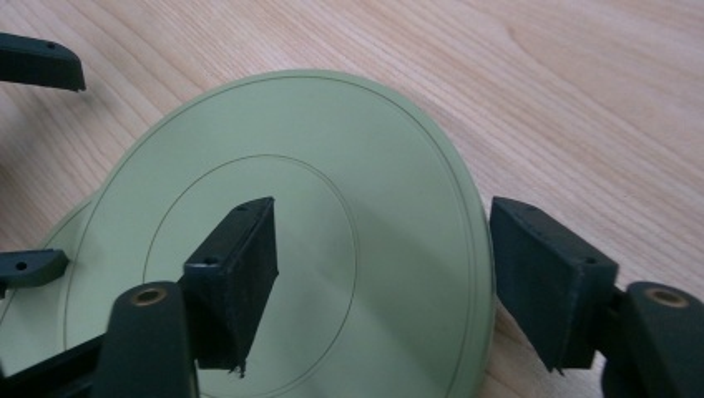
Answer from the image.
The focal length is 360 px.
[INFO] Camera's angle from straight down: 22°
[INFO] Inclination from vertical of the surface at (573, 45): 90°
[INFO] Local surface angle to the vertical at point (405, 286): 86°
